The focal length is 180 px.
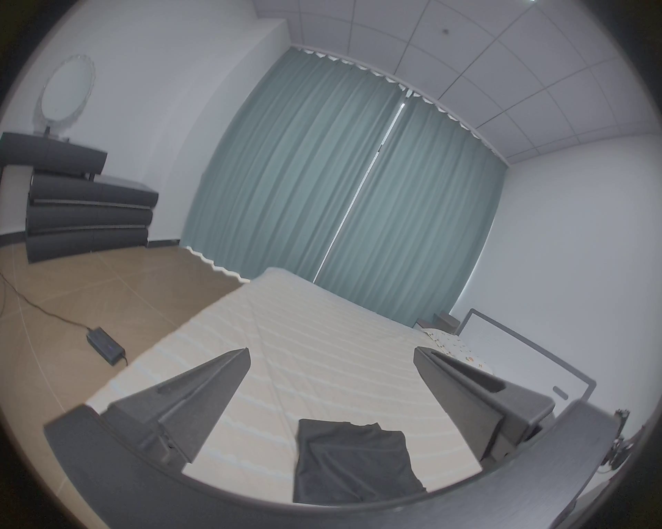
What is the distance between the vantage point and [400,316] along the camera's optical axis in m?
1.937

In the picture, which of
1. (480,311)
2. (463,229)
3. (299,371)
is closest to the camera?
(299,371)

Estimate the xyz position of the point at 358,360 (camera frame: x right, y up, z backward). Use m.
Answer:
(0.123, -0.410, -0.707)

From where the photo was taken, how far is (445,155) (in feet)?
5.302

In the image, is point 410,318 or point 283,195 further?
point 410,318

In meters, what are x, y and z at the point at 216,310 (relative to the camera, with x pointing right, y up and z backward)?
(-0.403, -0.162, -0.565)

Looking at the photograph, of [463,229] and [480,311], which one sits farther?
[463,229]

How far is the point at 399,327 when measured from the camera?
1425 millimetres

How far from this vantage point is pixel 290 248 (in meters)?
1.781

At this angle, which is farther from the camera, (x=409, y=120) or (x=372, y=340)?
(x=409, y=120)

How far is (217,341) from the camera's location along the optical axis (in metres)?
0.440

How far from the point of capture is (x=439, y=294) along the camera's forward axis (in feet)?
6.248

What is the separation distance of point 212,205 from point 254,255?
0.739 meters

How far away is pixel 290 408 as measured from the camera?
36.1cm

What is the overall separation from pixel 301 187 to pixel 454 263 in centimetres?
189.1

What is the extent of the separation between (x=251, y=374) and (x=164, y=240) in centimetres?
196.8

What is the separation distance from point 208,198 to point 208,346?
1868 millimetres

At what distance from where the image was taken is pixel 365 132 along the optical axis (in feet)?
5.159

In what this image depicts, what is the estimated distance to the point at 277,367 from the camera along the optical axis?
474mm

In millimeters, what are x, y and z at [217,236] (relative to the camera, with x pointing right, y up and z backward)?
(-1227, 316, -1749)

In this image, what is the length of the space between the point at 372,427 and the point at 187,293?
1430 mm

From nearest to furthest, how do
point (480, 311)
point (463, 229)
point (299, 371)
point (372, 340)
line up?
1. point (299, 371)
2. point (372, 340)
3. point (480, 311)
4. point (463, 229)

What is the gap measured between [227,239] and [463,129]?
3113mm
